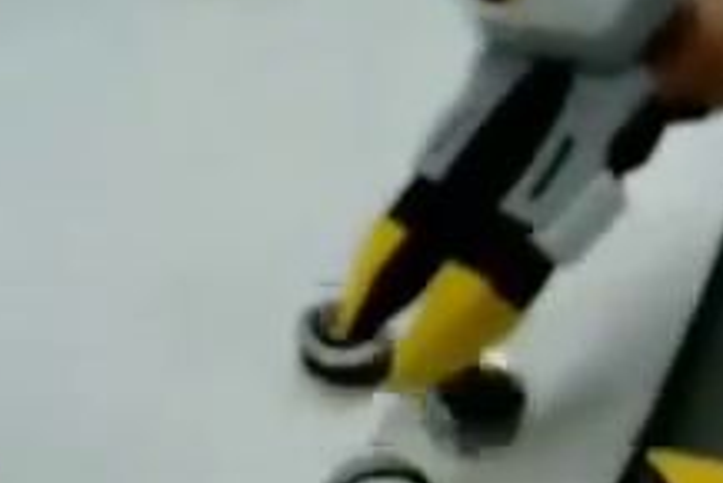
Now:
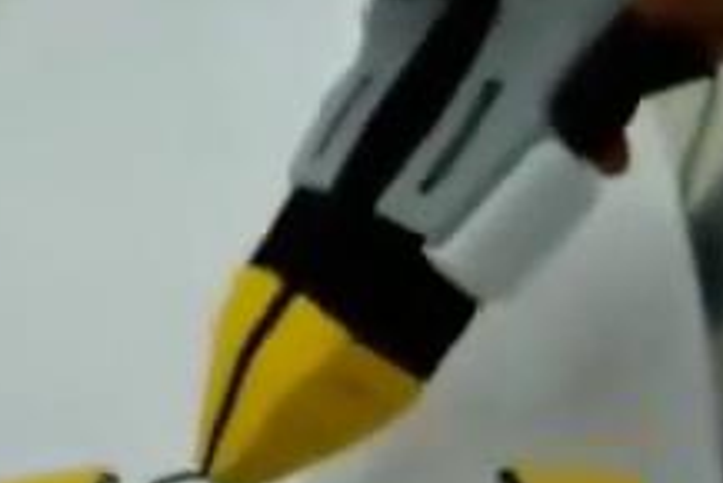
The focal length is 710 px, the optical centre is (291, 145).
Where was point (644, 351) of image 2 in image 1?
[647, 294]
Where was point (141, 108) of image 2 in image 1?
[372, 87]
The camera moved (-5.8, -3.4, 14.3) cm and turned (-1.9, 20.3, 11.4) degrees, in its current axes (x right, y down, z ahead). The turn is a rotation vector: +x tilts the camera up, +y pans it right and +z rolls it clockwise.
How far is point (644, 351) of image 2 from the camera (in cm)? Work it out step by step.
In image 1: (647, 294)
Lens distortion: too large to triangulate
Estimated depth ≈ 22.0 cm
